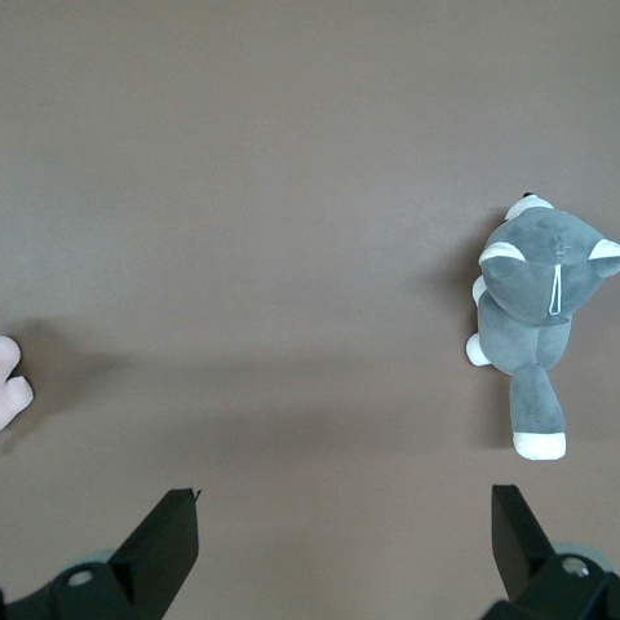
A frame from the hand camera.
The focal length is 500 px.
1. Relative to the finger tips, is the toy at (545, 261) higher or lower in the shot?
Higher.
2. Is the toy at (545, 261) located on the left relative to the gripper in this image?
No.
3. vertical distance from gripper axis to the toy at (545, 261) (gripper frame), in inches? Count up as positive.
+2.8
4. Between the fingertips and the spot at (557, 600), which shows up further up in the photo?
The fingertips.
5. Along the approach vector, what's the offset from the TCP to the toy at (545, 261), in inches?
11.8
